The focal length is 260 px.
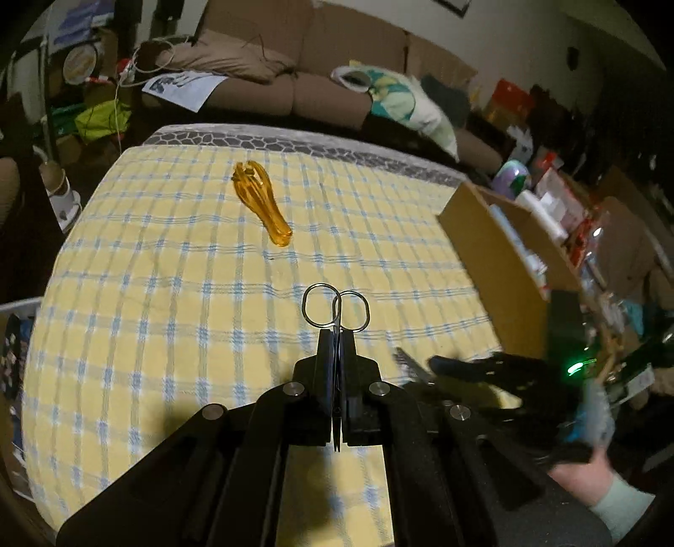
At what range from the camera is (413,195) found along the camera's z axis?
0.445 meters

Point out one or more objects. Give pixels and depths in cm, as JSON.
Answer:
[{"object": "brown sofa", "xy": [294, 75], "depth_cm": 97.1}, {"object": "open cardboard box", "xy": [501, 256], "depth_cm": 28.7}, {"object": "yellow checked tablecloth", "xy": [168, 293], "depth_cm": 19.4}]

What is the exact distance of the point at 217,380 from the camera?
0.168m

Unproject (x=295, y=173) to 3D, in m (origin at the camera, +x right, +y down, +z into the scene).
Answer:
(-0.059, -0.145, 0.365)

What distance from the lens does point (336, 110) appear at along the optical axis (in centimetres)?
84.9

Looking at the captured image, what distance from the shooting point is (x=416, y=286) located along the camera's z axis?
29.6 cm

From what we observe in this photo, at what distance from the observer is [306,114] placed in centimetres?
83.7

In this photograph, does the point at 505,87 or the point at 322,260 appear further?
the point at 505,87

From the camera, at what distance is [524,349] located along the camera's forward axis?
9.54 inches

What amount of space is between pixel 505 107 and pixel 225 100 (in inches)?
81.72

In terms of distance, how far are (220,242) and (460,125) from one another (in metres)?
1.678

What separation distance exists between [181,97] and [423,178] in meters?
0.836

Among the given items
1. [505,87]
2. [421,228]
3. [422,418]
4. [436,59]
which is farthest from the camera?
[505,87]

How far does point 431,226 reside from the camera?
39.6 cm

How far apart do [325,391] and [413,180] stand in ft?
1.622

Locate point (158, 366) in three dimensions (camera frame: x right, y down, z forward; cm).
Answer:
(-13.5, 7.3, 15.6)

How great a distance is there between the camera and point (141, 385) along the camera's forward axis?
141 millimetres

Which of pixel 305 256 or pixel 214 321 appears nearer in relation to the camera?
pixel 214 321
